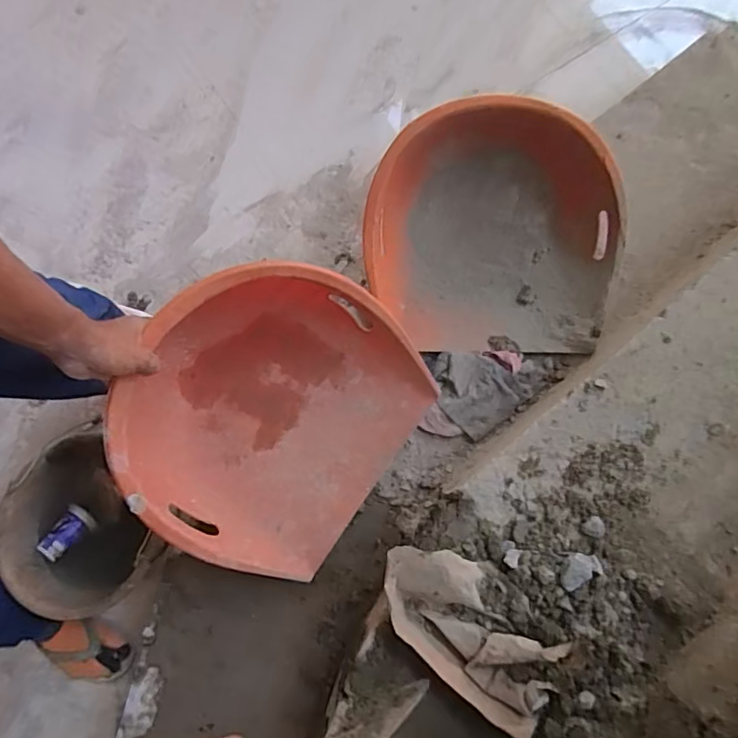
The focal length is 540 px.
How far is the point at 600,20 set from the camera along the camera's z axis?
1.302 meters

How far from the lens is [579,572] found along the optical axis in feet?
2.323

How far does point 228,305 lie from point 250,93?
77.6cm

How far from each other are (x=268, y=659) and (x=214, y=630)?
10.2cm

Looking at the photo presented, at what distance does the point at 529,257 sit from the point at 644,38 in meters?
0.724

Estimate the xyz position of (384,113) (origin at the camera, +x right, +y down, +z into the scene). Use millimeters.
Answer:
(35, -581, 1235)

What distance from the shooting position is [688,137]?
1065mm

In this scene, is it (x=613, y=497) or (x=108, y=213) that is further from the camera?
(x=108, y=213)

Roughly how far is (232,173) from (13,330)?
2.775 ft

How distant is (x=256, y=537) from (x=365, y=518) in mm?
193

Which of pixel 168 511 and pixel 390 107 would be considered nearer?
pixel 168 511

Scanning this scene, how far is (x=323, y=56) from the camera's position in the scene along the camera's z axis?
1.355 m

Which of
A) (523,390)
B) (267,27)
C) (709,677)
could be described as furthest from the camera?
(267,27)

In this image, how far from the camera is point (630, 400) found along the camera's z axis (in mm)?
802

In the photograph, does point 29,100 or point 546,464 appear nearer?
point 546,464

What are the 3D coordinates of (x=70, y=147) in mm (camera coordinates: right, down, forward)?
(-691, -513, 1257)

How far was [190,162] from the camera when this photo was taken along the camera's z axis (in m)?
1.247

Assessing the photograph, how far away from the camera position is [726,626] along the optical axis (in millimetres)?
703

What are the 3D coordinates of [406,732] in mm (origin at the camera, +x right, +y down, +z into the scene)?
(50, 484, 724)

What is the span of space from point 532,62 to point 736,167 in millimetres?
536

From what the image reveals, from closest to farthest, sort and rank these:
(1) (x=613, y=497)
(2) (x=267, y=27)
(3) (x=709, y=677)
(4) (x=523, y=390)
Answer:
1. (3) (x=709, y=677)
2. (1) (x=613, y=497)
3. (4) (x=523, y=390)
4. (2) (x=267, y=27)

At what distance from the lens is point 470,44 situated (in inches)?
52.13

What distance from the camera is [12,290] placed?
18.48 inches
